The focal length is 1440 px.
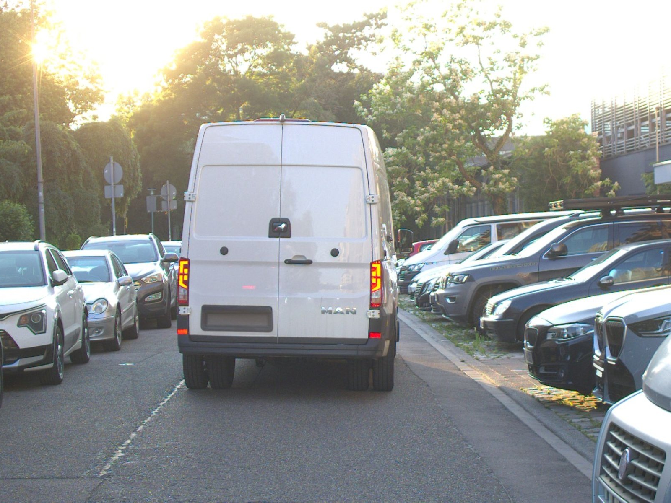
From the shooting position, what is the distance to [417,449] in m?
10.3

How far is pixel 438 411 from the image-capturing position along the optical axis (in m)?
12.8

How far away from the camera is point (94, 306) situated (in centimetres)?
1739

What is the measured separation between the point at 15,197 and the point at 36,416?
33305mm

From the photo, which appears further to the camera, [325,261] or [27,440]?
[325,261]

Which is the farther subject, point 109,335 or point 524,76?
point 524,76

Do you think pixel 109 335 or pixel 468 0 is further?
pixel 468 0

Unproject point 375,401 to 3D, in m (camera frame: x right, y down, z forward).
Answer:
(0.37, 1.40, 13.49)

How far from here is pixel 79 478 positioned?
9.16 metres

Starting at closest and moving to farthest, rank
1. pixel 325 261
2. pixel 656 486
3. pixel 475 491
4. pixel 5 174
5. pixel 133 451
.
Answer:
pixel 656 486 < pixel 475 491 < pixel 133 451 < pixel 325 261 < pixel 5 174

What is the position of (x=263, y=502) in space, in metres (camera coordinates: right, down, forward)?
(-0.41, 1.44, 8.32)

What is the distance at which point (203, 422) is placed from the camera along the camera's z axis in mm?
11783

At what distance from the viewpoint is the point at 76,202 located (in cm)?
4607

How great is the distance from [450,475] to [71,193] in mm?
38094

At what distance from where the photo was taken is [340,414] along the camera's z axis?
487 inches

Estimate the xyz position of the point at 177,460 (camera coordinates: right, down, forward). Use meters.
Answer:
(-1.07, 1.42, 9.77)

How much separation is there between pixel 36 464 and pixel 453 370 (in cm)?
809

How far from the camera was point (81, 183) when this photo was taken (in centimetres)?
4689

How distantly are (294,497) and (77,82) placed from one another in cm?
7196

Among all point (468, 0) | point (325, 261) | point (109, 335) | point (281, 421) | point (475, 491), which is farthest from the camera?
point (468, 0)

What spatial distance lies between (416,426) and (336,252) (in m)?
1.97

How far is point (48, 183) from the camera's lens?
46.3 m

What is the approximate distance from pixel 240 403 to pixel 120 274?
26.4 feet
